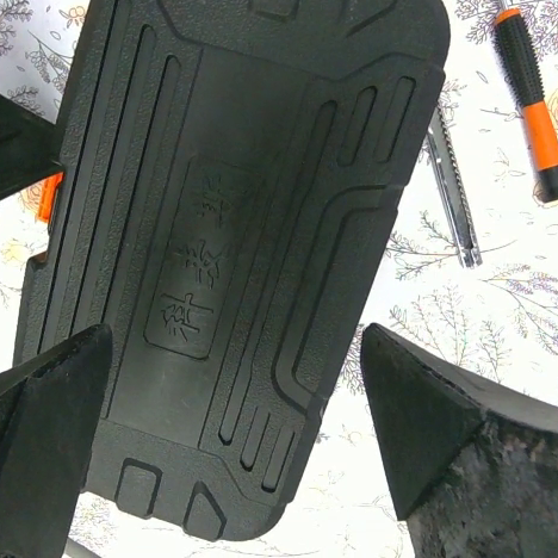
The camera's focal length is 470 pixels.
[request] Which way, left or right, should the black-and-orange handle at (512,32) be dragged across the image to reach the black tool case at (241,125)?
[reply] left
[request] In the image, does the black-and-orange handle appear up or down from the black tool case at (241,125)?
[reply] up
